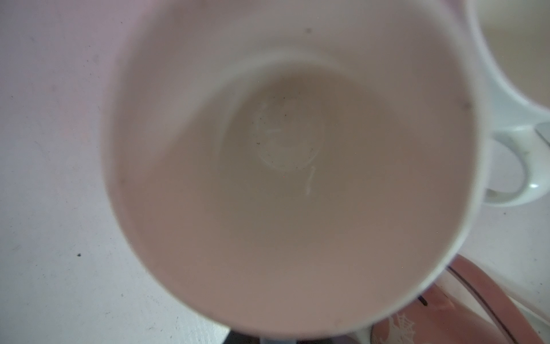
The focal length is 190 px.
(1) Along the viewing direction, how far away is point (85, 299) in cm?
Solution: Point (85, 299) sits about 14.5 cm away.
(2) how far away is point (88, 135) from the camera in this shot
[cm]
Solution: Depth: 14.0 cm.
(3) Please identify which of point (110, 37) and point (497, 309) is nearest the camera.
Solution: point (497, 309)
(4) From the camera, how far is point (96, 180) in cm?
Solution: The camera is 14.2 cm from point (96, 180).
